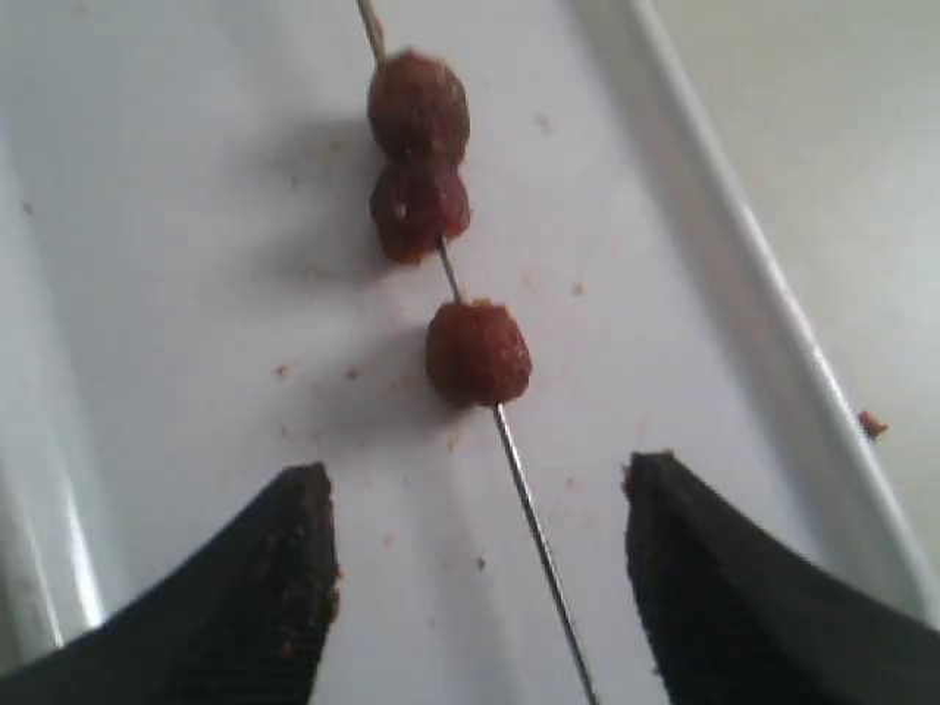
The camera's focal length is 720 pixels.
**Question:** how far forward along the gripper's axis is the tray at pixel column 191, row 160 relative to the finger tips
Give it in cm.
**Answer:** about 8.5cm

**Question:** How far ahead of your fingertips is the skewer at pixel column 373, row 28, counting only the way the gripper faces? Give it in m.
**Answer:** about 0.121m

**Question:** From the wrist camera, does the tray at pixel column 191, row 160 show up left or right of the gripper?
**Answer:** left

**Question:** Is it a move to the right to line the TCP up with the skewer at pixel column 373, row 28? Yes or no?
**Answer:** no

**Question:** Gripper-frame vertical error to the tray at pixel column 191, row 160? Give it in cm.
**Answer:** up: 4.5cm

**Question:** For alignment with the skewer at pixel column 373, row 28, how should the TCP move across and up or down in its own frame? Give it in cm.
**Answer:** left: 2.8cm and up: 7.7cm

